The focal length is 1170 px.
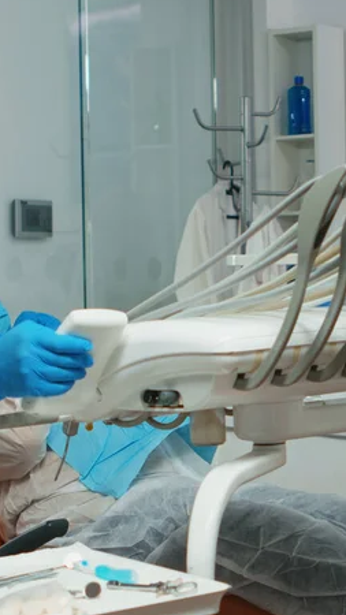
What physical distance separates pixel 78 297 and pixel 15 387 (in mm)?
3084

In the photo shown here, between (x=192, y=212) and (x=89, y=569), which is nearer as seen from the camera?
(x=89, y=569)

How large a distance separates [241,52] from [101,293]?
1267 mm

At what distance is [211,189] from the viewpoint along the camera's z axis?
192 inches

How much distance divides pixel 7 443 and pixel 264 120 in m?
2.98

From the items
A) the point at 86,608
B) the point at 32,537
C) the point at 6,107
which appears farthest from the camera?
the point at 6,107

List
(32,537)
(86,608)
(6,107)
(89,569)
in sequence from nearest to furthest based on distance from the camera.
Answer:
1. (86,608)
2. (89,569)
3. (32,537)
4. (6,107)

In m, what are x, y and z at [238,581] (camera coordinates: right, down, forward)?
(0.09, 0.38, 1.61)

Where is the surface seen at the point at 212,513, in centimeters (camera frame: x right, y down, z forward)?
(4, 23, 131)

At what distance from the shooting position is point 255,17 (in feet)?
16.3

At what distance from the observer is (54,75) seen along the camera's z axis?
4.36 metres

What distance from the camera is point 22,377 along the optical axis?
1338 mm

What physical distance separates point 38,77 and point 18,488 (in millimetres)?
2365

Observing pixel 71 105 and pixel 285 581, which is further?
pixel 71 105

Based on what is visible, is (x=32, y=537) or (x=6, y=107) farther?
(x=6, y=107)

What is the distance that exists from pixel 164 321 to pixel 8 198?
9.88ft

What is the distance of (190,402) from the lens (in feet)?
4.20

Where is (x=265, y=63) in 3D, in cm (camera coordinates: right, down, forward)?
(39, -103, 494)

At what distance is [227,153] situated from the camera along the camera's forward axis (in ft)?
16.5

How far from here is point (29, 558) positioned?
56.0 inches

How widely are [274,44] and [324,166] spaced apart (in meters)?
0.57

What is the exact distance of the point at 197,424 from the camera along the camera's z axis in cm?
139

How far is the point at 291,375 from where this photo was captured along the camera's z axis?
1.28 m
